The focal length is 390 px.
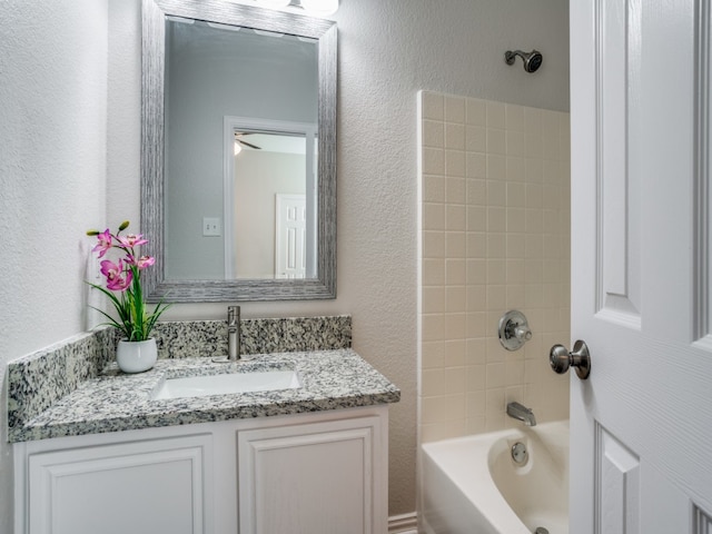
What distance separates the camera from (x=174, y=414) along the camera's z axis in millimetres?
855

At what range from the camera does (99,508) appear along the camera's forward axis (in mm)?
826

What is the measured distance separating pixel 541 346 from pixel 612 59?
1329 millimetres

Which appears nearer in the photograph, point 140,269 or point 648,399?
point 648,399

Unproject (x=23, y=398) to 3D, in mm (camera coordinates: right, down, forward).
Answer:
(-680, 270, 795)

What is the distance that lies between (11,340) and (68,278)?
10.7 inches

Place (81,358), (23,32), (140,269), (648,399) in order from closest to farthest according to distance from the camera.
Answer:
(648,399)
(23,32)
(81,358)
(140,269)

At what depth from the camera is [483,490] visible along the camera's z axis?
3.97 ft

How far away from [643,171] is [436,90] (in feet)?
3.94

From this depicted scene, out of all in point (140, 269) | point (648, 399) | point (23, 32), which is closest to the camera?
point (648, 399)

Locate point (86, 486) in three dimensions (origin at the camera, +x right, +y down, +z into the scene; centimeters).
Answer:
(-57, 46, 82)

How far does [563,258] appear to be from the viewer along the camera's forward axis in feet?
5.60

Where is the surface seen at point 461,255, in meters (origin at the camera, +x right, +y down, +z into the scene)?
(0.42, -0.05, 1.55)

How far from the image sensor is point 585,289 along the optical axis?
25.6 inches

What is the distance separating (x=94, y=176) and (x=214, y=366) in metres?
0.68

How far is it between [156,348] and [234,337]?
229mm

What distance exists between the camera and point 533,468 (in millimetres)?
1562

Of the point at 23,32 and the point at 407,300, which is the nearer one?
the point at 23,32

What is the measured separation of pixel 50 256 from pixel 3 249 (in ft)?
0.55

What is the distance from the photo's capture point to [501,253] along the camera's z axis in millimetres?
1608

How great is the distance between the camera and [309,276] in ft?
4.69

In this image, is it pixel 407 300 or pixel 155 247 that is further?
pixel 407 300

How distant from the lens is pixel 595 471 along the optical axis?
0.62 m
